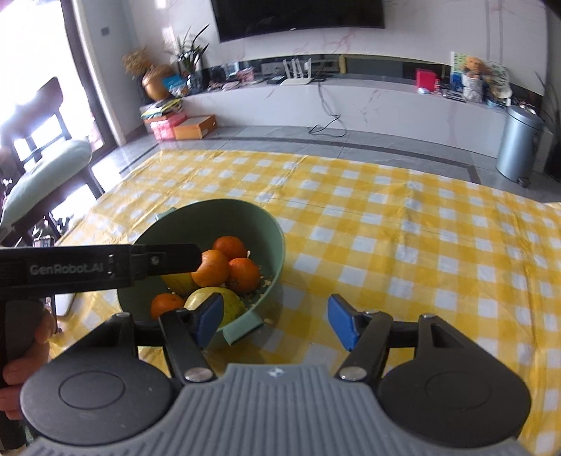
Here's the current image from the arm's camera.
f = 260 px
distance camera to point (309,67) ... 5.0ft.
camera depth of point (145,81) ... 6.1ft.
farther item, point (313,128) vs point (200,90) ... Point (200,90).
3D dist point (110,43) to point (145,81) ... 2.5ft.
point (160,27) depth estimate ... 5.5ft.
